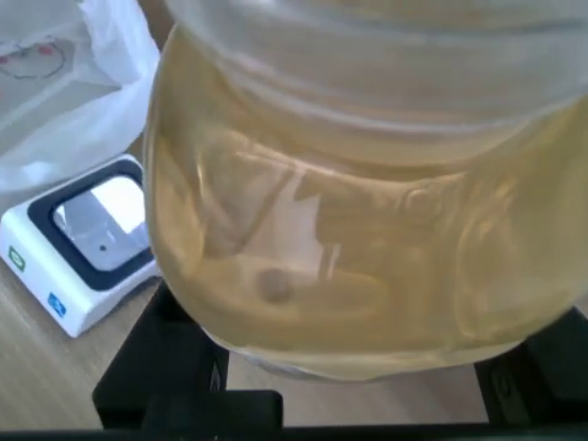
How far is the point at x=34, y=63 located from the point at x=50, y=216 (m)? ~0.222 m
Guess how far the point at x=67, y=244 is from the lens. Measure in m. ~0.283 m
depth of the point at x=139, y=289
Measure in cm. ~34.7 cm
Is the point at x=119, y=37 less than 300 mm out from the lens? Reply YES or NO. NO
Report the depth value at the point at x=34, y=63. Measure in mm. ~411 mm
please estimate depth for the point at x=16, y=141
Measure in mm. ~359 mm
